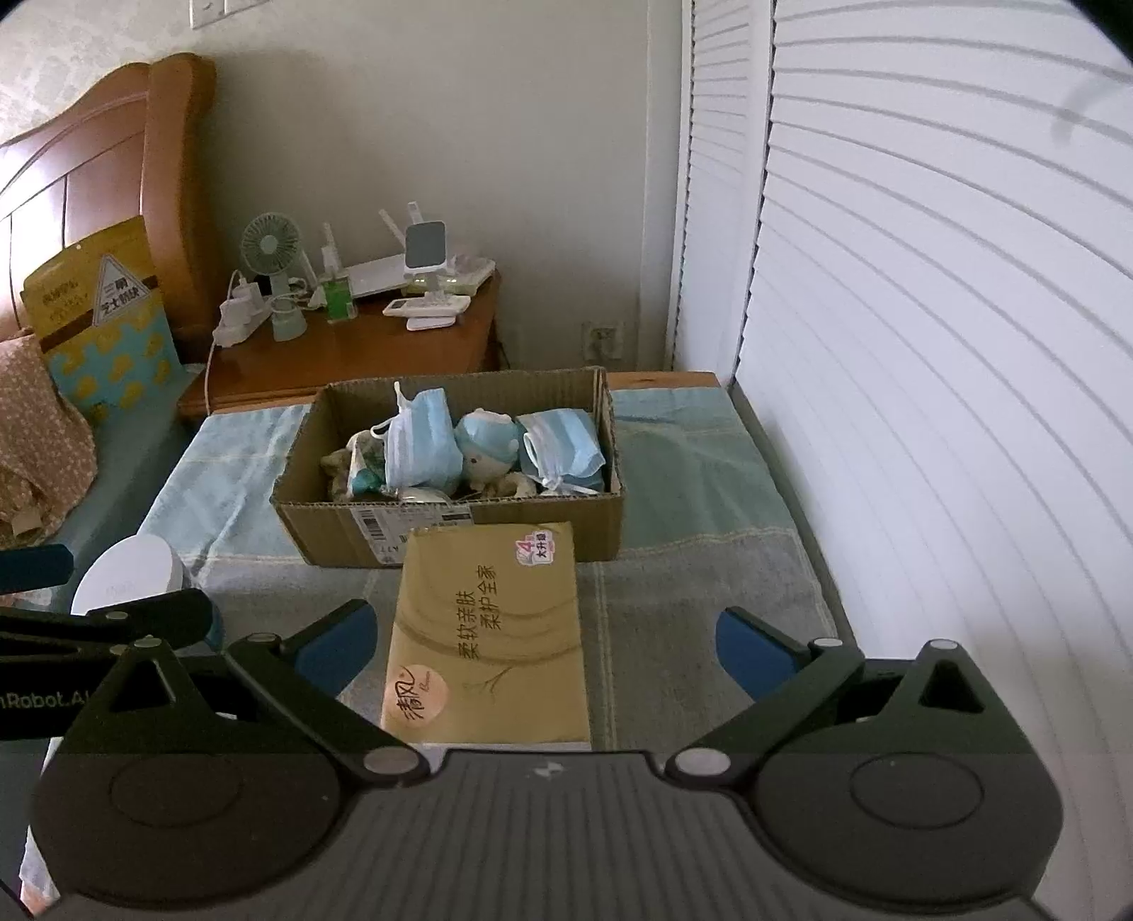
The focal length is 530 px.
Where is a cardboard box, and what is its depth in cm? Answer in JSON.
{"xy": [486, 647], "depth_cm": 24.0}
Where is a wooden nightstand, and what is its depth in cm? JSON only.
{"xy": [257, 372], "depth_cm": 70.0}
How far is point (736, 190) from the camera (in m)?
0.547
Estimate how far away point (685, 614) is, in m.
0.312
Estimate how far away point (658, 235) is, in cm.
89.3
